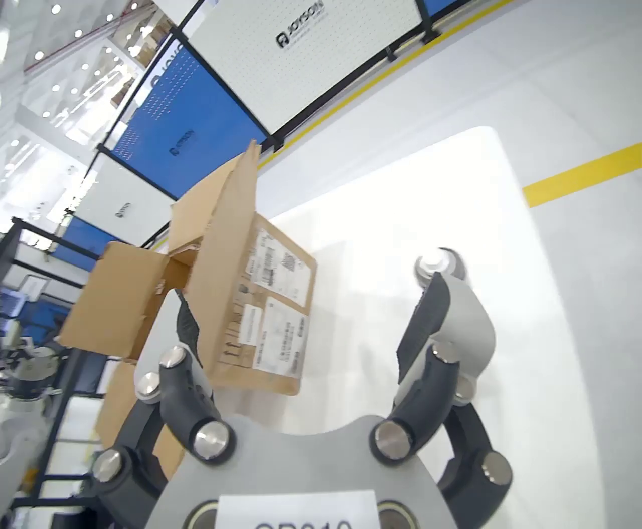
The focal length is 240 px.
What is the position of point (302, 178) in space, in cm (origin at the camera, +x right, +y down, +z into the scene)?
(-7.5, -64.5, 187.2)

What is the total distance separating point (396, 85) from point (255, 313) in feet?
6.634

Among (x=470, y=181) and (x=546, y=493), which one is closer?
(x=546, y=493)

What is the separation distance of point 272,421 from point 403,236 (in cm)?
34.1

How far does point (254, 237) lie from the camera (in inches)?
13.06

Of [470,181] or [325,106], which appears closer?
[470,181]

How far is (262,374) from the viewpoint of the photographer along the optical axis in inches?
12.32

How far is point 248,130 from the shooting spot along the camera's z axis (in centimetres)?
225.6

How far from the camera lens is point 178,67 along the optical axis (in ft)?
5.825

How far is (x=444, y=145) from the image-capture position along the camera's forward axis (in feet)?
1.292

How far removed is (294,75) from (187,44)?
0.820 metres

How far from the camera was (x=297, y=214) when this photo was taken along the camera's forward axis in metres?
0.561

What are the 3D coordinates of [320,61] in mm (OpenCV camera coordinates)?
(80, -1620, 1870)

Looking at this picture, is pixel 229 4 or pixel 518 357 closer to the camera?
pixel 518 357

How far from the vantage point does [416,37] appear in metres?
1.711

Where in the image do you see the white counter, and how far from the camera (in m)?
(492, 210), 0.302 m

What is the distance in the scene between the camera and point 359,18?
64.16 inches

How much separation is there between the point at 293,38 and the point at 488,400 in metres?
2.390
